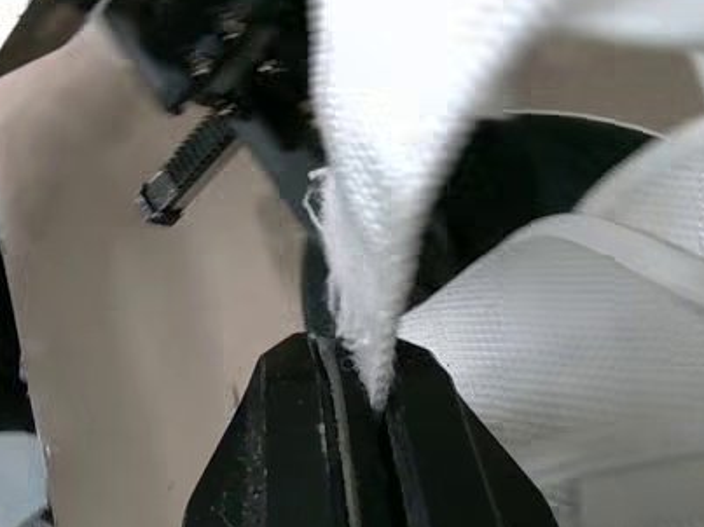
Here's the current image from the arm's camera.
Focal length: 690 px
Find the depth of the spot at x=636, y=150. Tell me briefly.
Answer: It's 5.6 inches away.
Report the depth value at the spot at x=247, y=58. Tell me briefly.
Answer: About 5.5 inches.
depth from camera for the spot at x=6, y=191
Tell me briefly.
Answer: Estimated at 12.4 inches.
